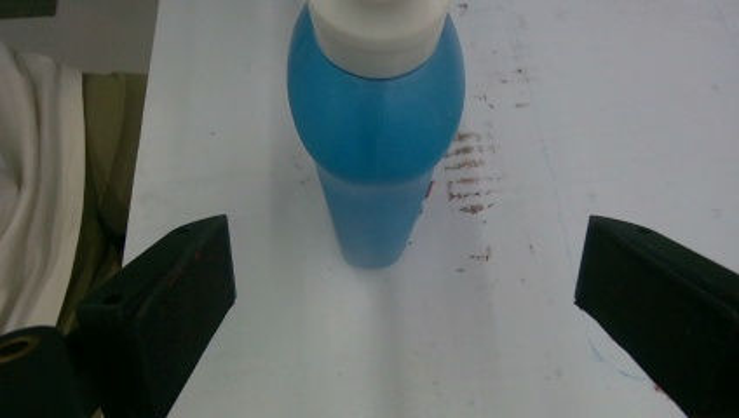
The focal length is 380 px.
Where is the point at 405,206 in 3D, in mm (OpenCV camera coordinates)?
(13, -1, 137)

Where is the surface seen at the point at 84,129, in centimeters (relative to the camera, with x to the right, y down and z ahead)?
(-27.4, -7.6, 36.2)

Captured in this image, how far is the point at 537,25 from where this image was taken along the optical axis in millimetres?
315

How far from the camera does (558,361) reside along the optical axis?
23.5 centimetres

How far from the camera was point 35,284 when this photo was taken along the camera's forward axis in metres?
0.30

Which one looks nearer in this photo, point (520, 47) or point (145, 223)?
point (145, 223)

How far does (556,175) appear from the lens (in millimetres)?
274

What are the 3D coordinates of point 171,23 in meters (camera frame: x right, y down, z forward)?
(-0.163, -0.153, 0.311)

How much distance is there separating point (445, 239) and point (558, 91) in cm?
15.3

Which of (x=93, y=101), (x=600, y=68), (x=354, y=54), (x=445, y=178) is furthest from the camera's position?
(x=93, y=101)

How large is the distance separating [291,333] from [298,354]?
0.53 inches

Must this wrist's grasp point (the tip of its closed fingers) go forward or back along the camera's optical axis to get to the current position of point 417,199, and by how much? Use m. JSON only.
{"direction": "forward", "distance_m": 0.028}

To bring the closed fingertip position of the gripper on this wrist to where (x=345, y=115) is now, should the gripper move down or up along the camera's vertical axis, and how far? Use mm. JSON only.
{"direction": "up", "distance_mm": 30}

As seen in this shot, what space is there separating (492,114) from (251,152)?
0.18 m

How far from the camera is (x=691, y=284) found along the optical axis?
6.5 centimetres

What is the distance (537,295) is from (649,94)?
189mm

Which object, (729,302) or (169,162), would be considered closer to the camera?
(729,302)

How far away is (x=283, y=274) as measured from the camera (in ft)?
0.82

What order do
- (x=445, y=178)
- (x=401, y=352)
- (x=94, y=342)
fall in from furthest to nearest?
(x=445, y=178) → (x=401, y=352) → (x=94, y=342)

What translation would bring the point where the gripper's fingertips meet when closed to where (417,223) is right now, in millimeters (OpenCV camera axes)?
(24, 4, 149)

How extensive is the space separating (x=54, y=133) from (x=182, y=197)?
0.19 metres

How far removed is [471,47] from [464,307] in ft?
0.67

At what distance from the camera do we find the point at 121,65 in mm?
1051

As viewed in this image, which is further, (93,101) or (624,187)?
(93,101)

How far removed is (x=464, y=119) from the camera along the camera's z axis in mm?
286

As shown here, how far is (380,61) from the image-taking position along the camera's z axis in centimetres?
8.6

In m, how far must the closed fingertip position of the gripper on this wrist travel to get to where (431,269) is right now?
0.15
